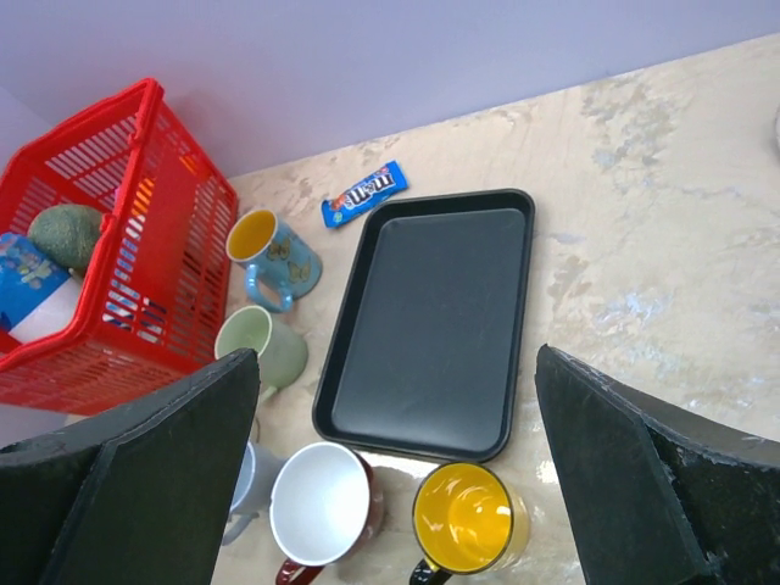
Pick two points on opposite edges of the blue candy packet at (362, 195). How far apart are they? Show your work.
Real span ~ 14.0 cm
Opposite edges: (323, 219), (402, 172)
Span in the image = sqrt((402 - 323)**2 + (219 - 172)**2) = 92 px
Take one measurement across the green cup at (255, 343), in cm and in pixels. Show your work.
Real span ~ 11.7 cm
Opposite edges: (228, 318), (293, 380)
Span in the image = sqrt((293 - 228)**2 + (380 - 318)**2) = 90 px
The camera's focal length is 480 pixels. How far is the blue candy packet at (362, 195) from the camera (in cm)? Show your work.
Depth = focal length * real span / span in the image = 480 * 14.0 / 92 = 73.0 cm
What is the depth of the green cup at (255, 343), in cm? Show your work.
Depth = focal length * real span / span in the image = 480 * 11.7 / 90 = 62.4 cm
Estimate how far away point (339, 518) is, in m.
0.522
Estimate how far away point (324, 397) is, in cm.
58.9
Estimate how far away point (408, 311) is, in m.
0.618
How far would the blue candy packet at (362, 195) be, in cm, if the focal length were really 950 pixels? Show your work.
Depth = focal length * real span / span in the image = 950 * 14.0 / 92 = 144.6 cm
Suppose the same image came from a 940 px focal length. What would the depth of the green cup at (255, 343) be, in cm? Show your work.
Depth = focal length * real span / span in the image = 940 * 11.7 / 90 = 122.2 cm
